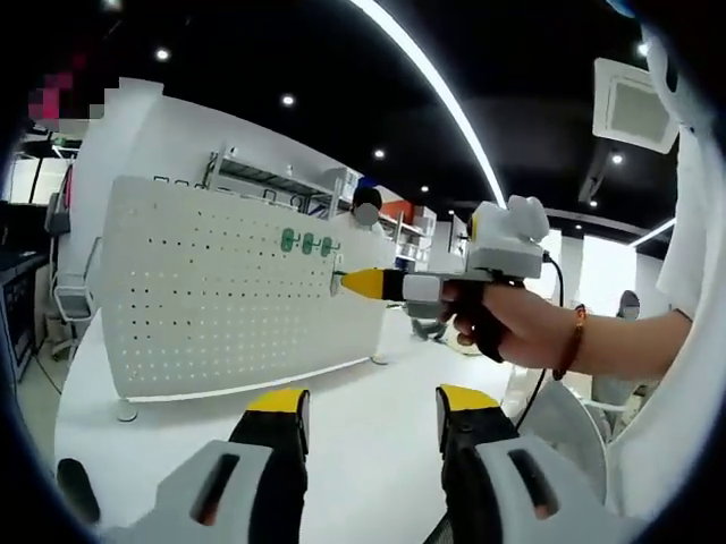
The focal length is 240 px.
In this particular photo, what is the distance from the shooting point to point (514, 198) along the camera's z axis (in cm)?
16.8

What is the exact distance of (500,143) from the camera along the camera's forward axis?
2633 millimetres

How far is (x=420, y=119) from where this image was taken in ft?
8.55

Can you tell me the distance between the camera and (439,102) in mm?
2167

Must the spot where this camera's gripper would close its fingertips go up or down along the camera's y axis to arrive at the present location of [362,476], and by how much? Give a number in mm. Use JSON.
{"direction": "down", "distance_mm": 236}

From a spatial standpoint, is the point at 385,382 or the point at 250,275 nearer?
the point at 250,275

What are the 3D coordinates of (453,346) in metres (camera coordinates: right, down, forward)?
(0.369, 0.300, 0.971)

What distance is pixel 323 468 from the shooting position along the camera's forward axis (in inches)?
10.29

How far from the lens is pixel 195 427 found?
0.824ft

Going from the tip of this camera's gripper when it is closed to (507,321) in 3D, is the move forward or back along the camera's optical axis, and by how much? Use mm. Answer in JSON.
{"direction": "forward", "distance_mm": 46}

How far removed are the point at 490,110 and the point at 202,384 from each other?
324.5cm

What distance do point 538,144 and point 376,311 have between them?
11.110ft

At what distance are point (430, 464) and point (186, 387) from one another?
445 mm

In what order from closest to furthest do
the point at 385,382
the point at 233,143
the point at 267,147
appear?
the point at 385,382, the point at 233,143, the point at 267,147

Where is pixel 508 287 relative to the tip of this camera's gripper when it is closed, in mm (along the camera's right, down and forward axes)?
(116, -42, 46)

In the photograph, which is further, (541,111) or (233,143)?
(233,143)

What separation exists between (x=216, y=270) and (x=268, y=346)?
0.19 metres

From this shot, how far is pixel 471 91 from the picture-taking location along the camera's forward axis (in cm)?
182.0

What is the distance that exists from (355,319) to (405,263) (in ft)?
14.23

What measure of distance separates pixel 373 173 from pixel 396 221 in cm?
122.2

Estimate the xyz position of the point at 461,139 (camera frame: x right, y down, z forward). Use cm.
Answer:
(134.4, -199.4, 288.1)

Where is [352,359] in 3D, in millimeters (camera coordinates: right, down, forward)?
(-47, 239, 666)

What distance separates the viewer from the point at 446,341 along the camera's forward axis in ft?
3.37

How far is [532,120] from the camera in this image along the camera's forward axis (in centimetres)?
189.3

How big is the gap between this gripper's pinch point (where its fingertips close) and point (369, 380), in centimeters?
50.9

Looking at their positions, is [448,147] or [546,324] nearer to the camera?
[546,324]

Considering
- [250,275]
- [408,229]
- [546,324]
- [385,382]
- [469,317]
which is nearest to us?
[546,324]
